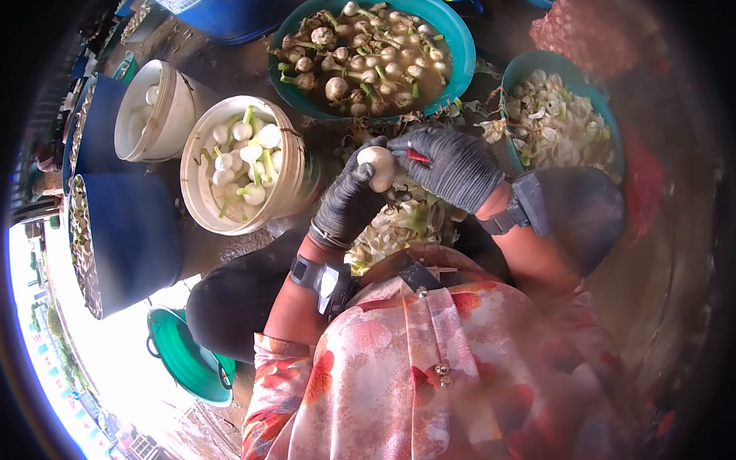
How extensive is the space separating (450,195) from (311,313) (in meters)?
0.230

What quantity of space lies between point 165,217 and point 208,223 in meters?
0.632

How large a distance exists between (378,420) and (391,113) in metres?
0.615

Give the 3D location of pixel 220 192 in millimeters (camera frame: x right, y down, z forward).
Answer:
(-380, -97, 525)

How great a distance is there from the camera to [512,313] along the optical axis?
0.609 feet

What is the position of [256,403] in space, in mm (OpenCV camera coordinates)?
(-128, 196, 194)

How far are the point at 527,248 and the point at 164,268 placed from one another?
1.260m

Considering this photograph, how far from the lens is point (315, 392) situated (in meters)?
0.169

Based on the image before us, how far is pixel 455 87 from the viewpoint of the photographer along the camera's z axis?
0.491 meters

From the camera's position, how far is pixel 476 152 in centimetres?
24.0

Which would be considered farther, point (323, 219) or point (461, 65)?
point (461, 65)

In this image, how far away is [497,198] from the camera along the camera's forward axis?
0.240m

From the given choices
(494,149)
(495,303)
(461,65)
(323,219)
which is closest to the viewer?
(495,303)

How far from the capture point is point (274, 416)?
0.516ft

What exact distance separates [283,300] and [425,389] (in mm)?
226

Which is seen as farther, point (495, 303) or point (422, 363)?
point (495, 303)

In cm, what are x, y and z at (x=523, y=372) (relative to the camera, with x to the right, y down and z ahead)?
(12.0, 10.9, 12.9)

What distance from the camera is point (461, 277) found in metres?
0.281

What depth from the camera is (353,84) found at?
552mm

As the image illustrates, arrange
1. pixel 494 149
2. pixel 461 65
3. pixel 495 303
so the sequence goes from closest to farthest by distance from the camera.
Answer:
pixel 495 303 < pixel 461 65 < pixel 494 149

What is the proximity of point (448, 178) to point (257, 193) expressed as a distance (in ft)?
1.345

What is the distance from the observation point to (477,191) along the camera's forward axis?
0.239m
